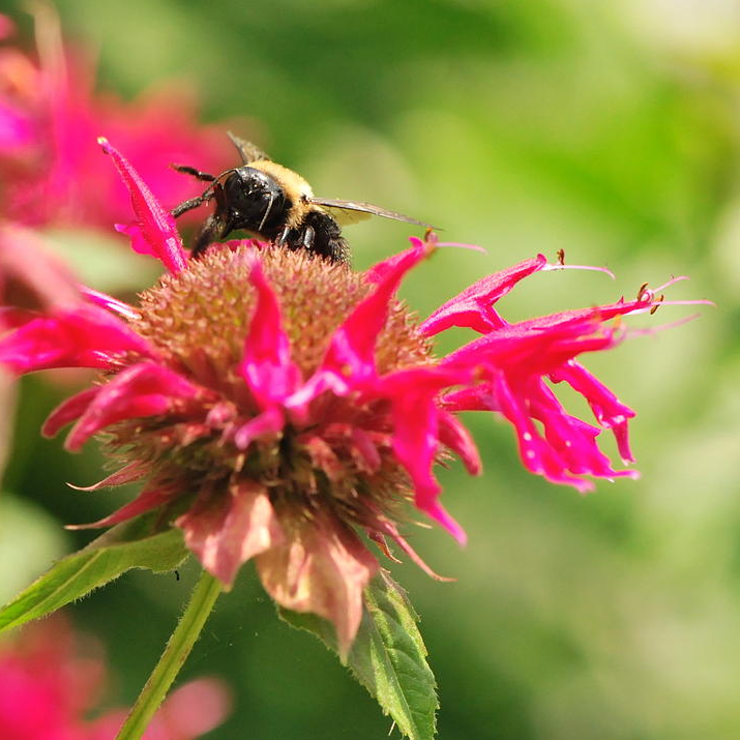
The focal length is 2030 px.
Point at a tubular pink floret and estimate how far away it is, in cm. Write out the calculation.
Position in the image: (267, 346)
Opposite edges: (257, 256), (273, 405)
Size in pixels = √((273 − 257)² + (405 − 256)²) = 150 px
Physical size ≈ 1.1 cm
Depth = focal length × physical size / size in pixels = 2030 × 1.1 / 150 = 14.9 cm
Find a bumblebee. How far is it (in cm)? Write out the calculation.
Position in the image: (275, 207)
Opposite edges: (174, 168), (431, 226)
Size in pixels = √((431 − 174)² + (226 − 168)²) = 263 px
Physical size ≈ 2.4 cm
Depth = focal length × physical size / size in pixels = 2030 × 2.4 / 263 = 18.5 cm
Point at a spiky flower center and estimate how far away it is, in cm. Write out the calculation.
Position in the image: (215, 359)
Opposite edges: (138, 309), (405, 477)
Size in pixels = √((405 − 138)² + (477 − 309)²) = 315 px
Physical size ≈ 2.4 cm
Depth = focal length × physical size / size in pixels = 2030 × 2.4 / 315 = 15.5 cm
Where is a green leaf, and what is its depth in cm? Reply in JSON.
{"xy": [82, 578], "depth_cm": 14.7}
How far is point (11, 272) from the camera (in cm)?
24.0
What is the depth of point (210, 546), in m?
0.14
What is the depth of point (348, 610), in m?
0.14
